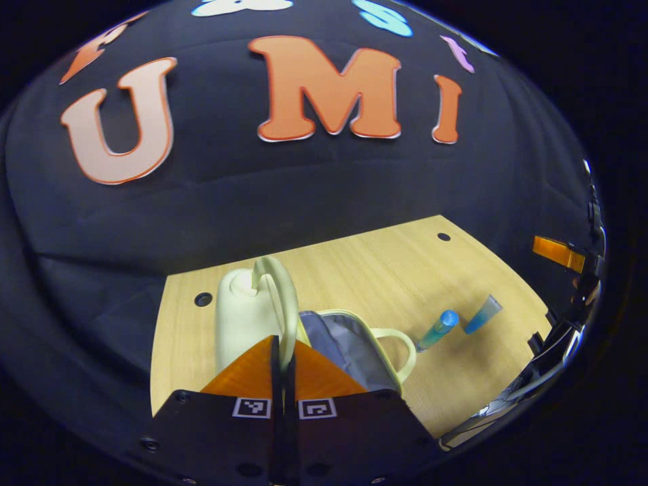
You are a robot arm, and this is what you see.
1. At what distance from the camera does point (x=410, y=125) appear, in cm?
40.6
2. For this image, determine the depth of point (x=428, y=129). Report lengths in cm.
42.1
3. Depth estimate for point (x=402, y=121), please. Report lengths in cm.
39.9
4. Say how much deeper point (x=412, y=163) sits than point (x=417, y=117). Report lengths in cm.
9.0
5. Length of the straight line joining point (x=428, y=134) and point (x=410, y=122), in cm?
6.7
